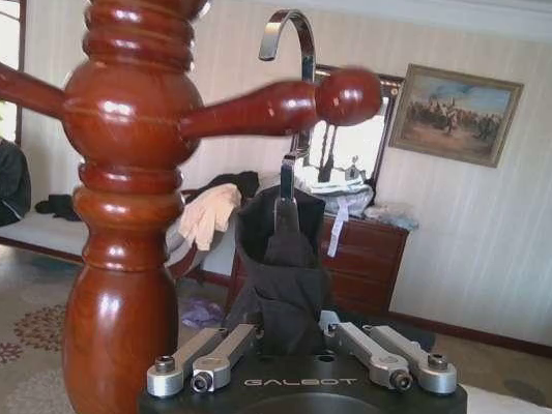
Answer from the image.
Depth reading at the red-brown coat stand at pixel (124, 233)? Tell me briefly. Depth: 0.26 m.
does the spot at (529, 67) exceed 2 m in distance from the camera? Yep.
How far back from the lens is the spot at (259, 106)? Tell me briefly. Maybe 0.22 m.
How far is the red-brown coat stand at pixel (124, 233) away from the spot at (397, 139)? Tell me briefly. About 3.15 m, straight-line.
